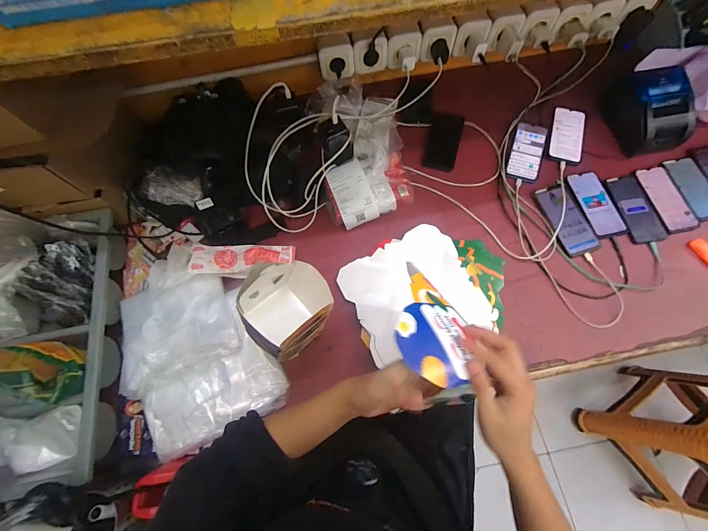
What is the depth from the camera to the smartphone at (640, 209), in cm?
68.6
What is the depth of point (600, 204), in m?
0.688
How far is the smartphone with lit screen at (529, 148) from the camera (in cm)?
74.3
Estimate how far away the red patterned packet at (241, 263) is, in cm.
63.5
